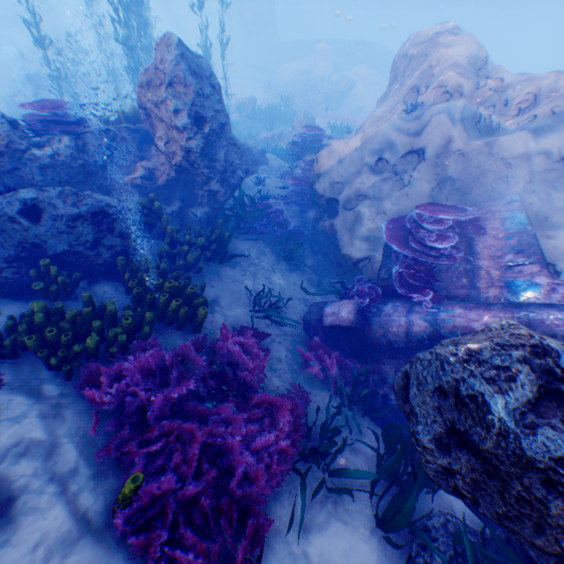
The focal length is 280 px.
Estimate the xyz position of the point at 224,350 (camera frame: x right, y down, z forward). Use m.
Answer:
(-1.00, 1.18, 4.89)

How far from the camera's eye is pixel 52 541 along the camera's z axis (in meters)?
2.43

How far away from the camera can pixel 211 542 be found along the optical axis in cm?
281

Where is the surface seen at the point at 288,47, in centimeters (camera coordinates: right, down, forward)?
(92, -3271, 3928)

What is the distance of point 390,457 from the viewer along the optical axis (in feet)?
12.3

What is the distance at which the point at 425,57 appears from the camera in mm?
9852

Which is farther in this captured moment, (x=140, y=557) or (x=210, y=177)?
(x=210, y=177)

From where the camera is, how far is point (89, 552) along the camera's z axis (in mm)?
2418

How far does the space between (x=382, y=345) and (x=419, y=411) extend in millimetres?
2753

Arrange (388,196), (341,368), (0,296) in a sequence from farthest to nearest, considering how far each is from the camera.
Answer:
(388,196)
(341,368)
(0,296)

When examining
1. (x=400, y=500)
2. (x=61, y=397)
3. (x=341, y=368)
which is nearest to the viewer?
(x=400, y=500)

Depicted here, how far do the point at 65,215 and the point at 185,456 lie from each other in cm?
457

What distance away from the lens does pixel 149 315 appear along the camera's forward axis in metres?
4.59

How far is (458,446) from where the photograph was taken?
8.18 ft

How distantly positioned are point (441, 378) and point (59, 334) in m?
4.72

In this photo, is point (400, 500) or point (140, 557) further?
point (400, 500)

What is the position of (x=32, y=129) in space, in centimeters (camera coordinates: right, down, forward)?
(-573, -351, 647)

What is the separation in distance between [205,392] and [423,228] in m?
4.77

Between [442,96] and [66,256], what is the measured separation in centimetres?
1103

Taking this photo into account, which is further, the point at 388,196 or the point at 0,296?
the point at 388,196

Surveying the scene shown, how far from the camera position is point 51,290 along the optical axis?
471 centimetres

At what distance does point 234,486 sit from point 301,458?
1.34 meters

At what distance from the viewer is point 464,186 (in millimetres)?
6691
